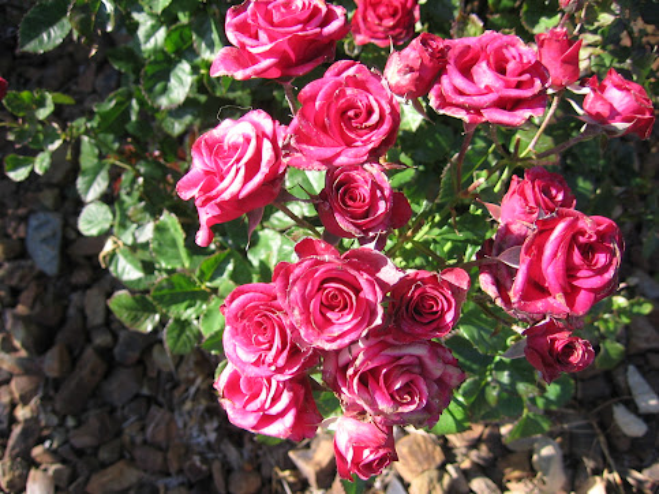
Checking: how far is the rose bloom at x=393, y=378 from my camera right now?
Looking through the camera, the rose bloom at x=393, y=378 is about 0.348 m away.
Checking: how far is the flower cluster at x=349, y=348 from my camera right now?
Looking through the camera, the flower cluster at x=349, y=348 is about 0.362 m away.
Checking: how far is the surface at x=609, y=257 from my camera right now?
Looking through the camera, the surface at x=609, y=257 is about 0.346 m away.
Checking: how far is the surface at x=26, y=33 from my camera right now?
Looking through the camera, the surface at x=26, y=33 is about 0.527 m away.
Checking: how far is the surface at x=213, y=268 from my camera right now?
Looking through the camera, the surface at x=213, y=268 is about 0.498 m away.
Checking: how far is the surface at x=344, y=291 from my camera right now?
Looking through the camera, the surface at x=344, y=291 is about 0.342 m away.
